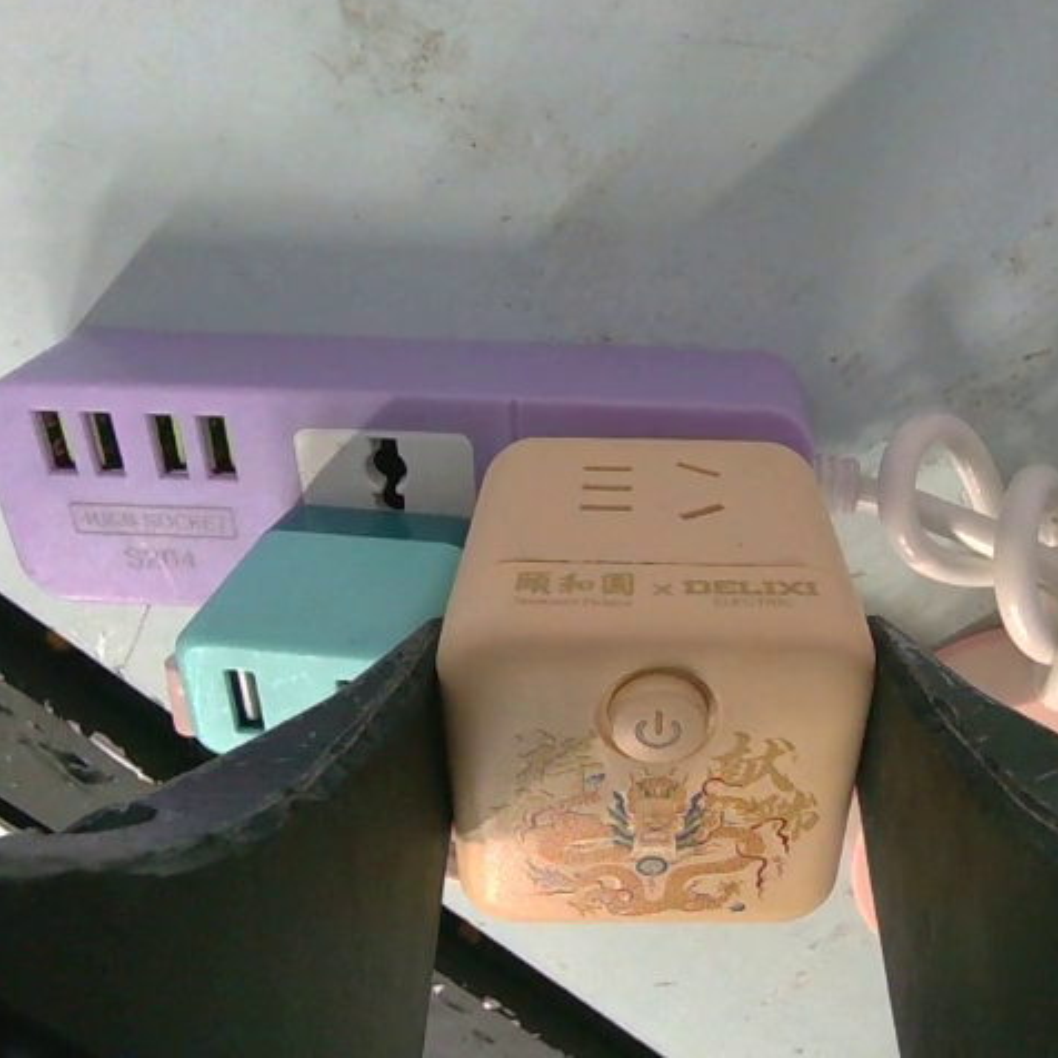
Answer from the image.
Prompt: Starting your eye at the purple power strip in the image and moving it to the beige cube adapter at (x=656, y=656), does your gaze move right or left?
Response: right

Prompt: For an arm entering from the left edge of the camera's view, which of the teal adapter at (x=343, y=579) or the purple power strip is first in line?
Response: the purple power strip

Prompt: Turn the photo upside down with a half-turn. Is the beige cube adapter at (x=656, y=656) then to the left or right of the teal adapter at (x=343, y=579)?
Response: left

